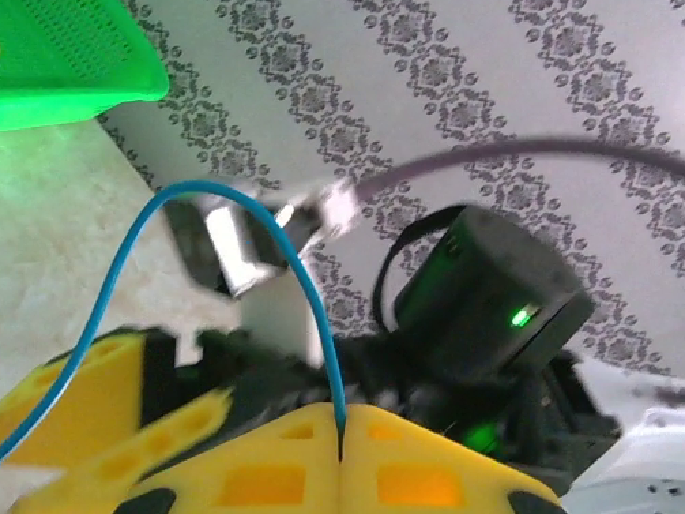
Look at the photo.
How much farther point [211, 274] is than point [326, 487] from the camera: 5.2 inches.
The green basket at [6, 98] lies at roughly 13.7 inches from the camera.
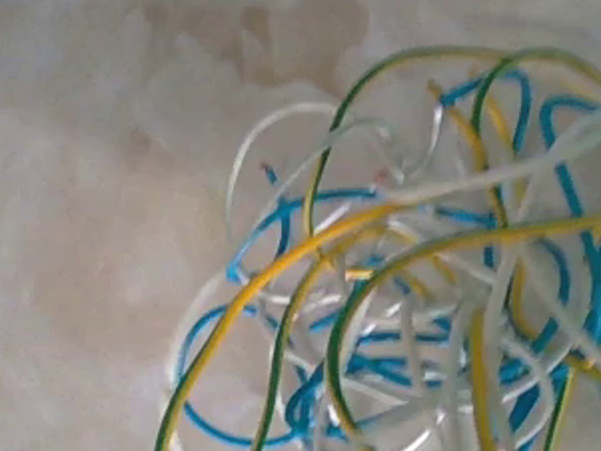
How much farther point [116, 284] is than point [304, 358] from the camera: 1.8 inches.
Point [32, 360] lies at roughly 9.2 inches from the camera.
